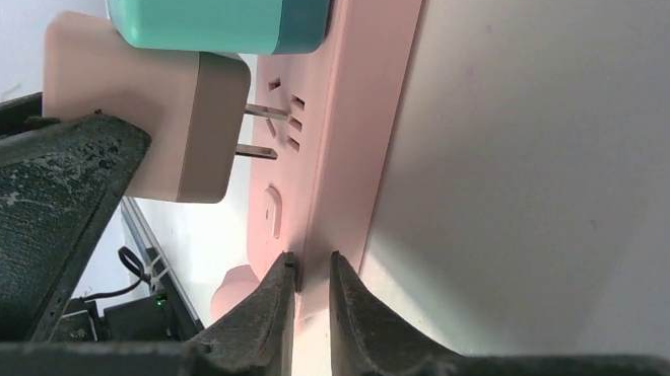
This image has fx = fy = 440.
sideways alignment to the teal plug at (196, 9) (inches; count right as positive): -0.9
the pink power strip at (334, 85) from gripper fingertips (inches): 2.4
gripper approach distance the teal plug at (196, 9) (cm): 0.8
